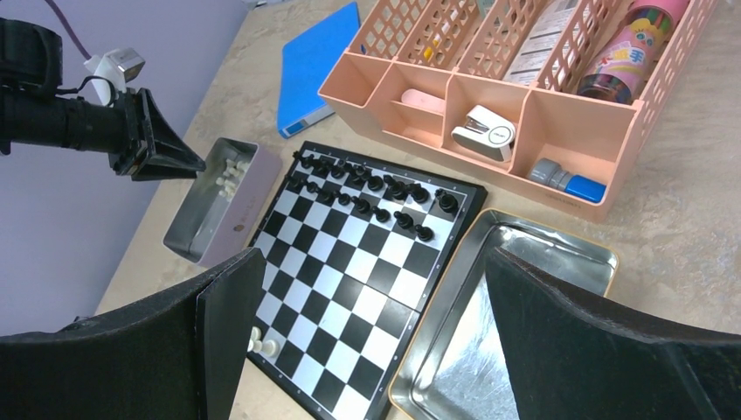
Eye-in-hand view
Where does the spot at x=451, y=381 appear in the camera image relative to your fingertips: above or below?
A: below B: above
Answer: A
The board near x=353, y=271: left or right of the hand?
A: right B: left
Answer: B
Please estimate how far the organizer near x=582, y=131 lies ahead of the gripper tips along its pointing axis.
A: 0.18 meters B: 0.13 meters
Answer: A
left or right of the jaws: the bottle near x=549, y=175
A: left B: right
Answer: B
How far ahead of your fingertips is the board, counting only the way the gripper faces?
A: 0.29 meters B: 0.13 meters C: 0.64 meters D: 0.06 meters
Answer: B
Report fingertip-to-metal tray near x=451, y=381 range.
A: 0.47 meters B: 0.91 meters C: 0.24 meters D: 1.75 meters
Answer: C
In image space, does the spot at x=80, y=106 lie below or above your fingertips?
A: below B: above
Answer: B
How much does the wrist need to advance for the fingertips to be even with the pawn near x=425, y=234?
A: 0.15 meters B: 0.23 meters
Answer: A
